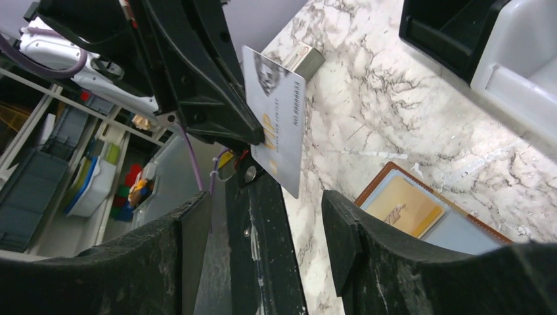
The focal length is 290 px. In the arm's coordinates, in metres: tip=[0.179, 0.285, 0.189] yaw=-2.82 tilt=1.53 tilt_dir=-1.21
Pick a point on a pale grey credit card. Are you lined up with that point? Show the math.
Pale grey credit card: at (279, 128)
Going straight down, the gripper lands at: (410, 263)
Gap right in the picture ≈ 0.011 m, ignoring height (the point only appears left of the landing spot because of the viewpoint)
Gap up in the picture ≈ 0.039 m
Picture right, in the arm's axes = (cos(yaw), sin(yaw)) = (cos(-2.82), sin(-2.82)) = (-0.949, -0.316)
Picture up, in the arm's axes = (-sin(yaw), cos(yaw)) = (0.316, -0.949)
Move = gap right · picture right + gap up · picture up = 0.011 · (-0.949, -0.316) + 0.039 · (0.316, -0.949) = (0.002, -0.040) m
New position = tip + move = (0.179, 0.285) + (0.002, -0.040) = (0.181, 0.245) m
Length of the move = √(0.002² + (-0.040)²) = 0.040 m
Lined up (within 0.02 m)? 0.040 ≥ 0.02, so no
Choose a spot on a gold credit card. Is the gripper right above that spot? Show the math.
Gold credit card: at (401, 209)
Going straight down, the gripper lands at: (410, 263)
Gap right in the picture ≈ 0.011 m, ignoring height (the point only appears left of the landing spot because of the viewpoint)
Gap up in the picture ≈ 0.045 m
Picture right, in the arm's axes = (cos(yaw), sin(yaw)) = (cos(-2.82), sin(-2.82)) = (-0.949, -0.316)
Picture up, in the arm's axes = (-sin(yaw), cos(yaw)) = (0.316, -0.949)
Move = gap right · picture right + gap up · picture up = 0.011 · (-0.949, -0.316) + 0.045 · (0.316, -0.949) = (0.004, -0.046) m
New position = tip + move = (0.179, 0.285) + (0.004, -0.046) = (0.183, 0.239) m
Length of the move = √(0.004² + (-0.046)²) = 0.046 m
Lined up (within 0.02 m)? 0.046 ≥ 0.02, so no
